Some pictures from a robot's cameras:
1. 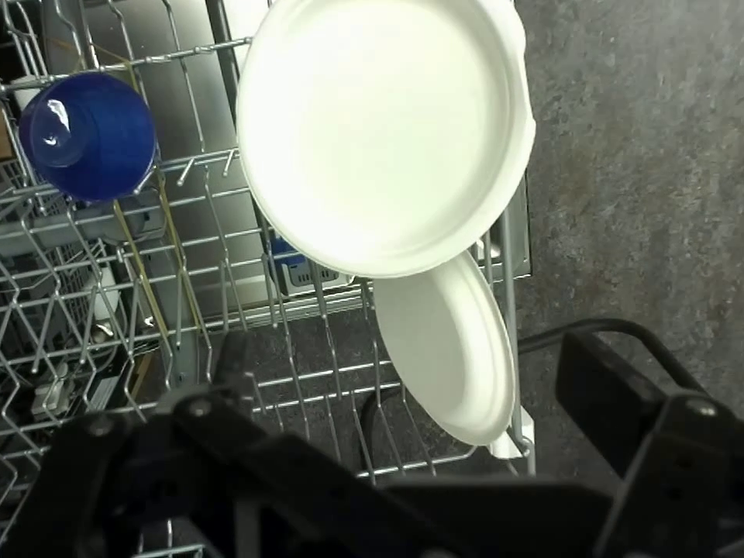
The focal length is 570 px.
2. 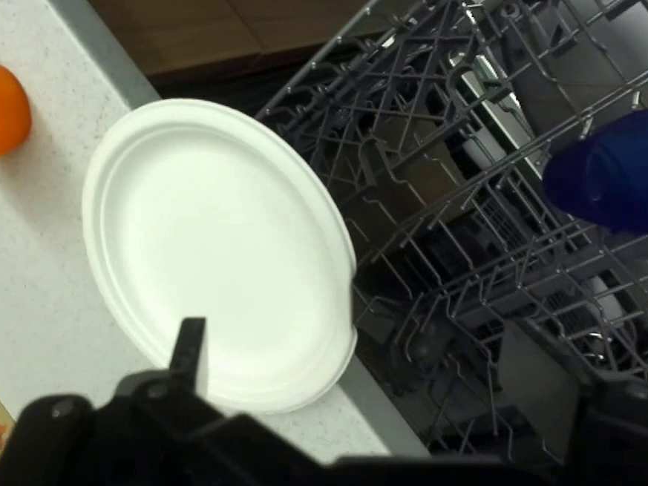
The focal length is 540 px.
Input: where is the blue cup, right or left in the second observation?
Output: right
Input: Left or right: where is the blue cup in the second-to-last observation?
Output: left
